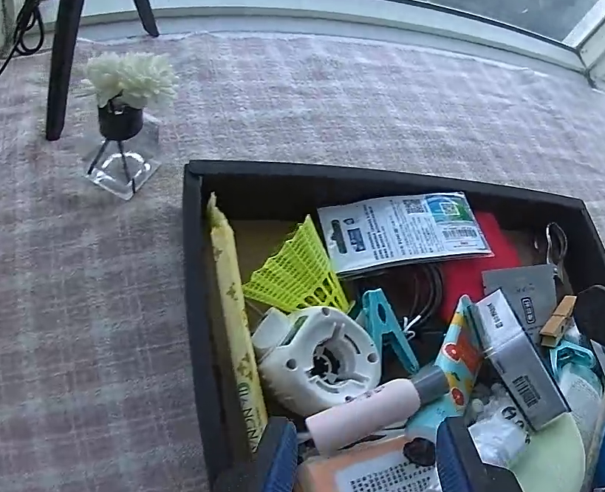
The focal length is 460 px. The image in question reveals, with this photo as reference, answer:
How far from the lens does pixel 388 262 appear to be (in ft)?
0.900

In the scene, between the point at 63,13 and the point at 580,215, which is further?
the point at 580,215

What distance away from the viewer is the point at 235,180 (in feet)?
0.899

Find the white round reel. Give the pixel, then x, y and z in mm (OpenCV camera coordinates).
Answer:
(320, 360), at (9, 62, 239)

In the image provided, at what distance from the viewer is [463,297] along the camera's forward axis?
0.879 ft

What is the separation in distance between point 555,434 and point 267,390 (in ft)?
0.537

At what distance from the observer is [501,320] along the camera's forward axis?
0.220m

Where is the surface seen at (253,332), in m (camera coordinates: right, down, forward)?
(-0.026, 0.045, 0.239)

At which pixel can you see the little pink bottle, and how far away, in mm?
[368,406], 200 mm

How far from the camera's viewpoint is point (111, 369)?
0.778 ft

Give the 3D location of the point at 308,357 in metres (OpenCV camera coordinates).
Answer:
(0.002, 0.054, 0.219)

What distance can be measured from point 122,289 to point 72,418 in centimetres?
8.3

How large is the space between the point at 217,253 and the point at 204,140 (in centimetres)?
13.3

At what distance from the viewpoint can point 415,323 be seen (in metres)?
0.264

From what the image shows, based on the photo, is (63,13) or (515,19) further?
(515,19)

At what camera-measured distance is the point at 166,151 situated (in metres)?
0.326

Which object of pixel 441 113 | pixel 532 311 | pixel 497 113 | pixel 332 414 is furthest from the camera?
pixel 497 113

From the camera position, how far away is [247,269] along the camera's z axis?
290mm

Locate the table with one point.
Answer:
[6,327]

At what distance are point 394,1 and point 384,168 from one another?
292 mm
